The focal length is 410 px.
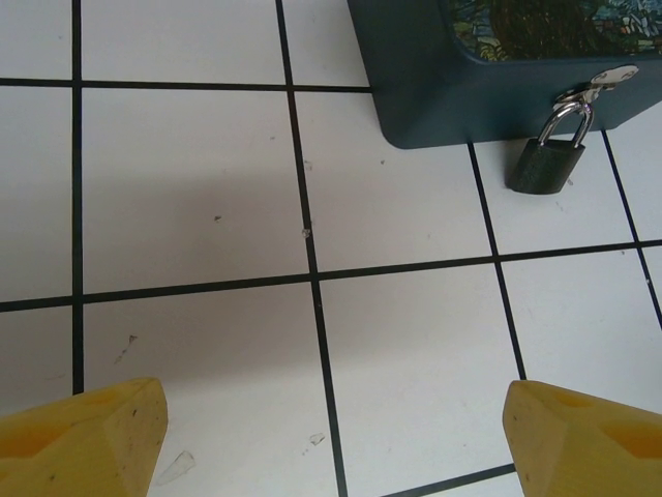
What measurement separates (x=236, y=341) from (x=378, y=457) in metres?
0.080

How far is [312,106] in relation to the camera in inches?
8.39

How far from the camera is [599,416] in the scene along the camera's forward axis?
73mm

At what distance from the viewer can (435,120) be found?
0.638ft

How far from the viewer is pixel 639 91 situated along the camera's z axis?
209 millimetres

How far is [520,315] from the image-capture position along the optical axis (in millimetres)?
213

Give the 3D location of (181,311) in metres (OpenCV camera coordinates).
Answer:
(-0.063, 0.026, 0.174)

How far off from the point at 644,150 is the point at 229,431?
29.9 centimetres

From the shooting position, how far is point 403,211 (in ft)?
0.692

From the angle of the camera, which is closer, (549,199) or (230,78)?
(230,78)

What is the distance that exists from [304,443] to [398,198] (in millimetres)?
125

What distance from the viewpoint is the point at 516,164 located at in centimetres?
22.3

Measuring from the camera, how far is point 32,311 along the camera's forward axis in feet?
0.527

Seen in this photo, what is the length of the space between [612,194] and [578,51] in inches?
4.76

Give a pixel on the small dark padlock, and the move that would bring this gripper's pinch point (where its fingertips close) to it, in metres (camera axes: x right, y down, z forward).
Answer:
(546, 166), offset (0.113, -0.079, 0.120)

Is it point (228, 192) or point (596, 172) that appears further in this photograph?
point (596, 172)

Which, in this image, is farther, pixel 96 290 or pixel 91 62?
pixel 91 62

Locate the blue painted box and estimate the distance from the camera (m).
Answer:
(485,83), 0.165 m

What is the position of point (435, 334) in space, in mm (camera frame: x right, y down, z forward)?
(52, 41, 199)
